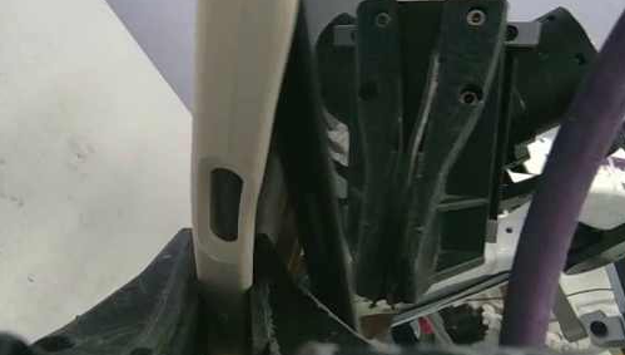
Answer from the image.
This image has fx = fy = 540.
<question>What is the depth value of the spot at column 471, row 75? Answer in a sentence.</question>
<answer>The depth is 19.8 cm.</answer>
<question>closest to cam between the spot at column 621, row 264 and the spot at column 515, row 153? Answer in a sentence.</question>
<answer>It's the spot at column 515, row 153.</answer>
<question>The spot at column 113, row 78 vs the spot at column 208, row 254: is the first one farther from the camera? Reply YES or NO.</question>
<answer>YES</answer>
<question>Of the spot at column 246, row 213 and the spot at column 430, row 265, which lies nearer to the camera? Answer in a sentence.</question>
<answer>The spot at column 246, row 213 is nearer.</answer>
